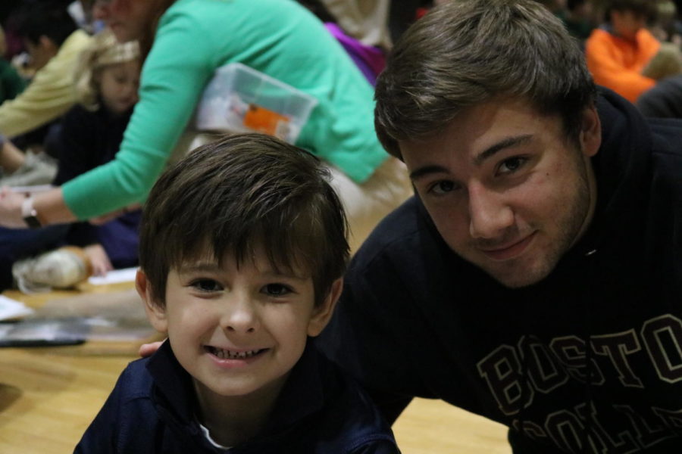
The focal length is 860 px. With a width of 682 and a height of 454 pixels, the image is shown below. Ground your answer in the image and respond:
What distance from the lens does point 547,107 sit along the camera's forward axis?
3.86 feet

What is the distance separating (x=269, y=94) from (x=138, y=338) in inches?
33.1

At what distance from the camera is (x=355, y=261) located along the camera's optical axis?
4.74ft

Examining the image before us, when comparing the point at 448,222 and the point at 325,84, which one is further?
the point at 325,84

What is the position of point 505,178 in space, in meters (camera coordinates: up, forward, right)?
(0.07, 1.16, 0.22)

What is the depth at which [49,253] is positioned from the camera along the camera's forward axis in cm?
308

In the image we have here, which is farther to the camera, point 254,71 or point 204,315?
point 254,71

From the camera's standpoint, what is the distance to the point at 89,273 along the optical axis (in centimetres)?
312

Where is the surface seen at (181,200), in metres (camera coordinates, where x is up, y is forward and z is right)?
(0.03, 1.05, -0.20)

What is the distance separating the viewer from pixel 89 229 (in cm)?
326

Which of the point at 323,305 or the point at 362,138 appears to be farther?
the point at 362,138

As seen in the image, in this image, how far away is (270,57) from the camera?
214 cm

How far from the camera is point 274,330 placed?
1.05 m

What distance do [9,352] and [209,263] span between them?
1609mm

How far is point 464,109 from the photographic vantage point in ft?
3.77

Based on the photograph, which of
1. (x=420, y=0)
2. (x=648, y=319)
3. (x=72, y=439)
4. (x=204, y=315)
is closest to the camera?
(x=204, y=315)

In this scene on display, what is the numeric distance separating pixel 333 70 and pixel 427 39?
3.39ft

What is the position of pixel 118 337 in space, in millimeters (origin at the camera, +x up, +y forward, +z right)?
(-321, 2504, -648)

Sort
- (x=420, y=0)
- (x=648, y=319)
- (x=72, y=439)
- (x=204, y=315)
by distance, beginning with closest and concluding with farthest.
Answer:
(x=204, y=315) → (x=648, y=319) → (x=72, y=439) → (x=420, y=0)

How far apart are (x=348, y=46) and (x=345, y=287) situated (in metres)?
1.31

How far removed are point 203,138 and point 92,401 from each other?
707mm

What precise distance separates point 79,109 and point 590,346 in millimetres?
2480

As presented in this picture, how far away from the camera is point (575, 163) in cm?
121
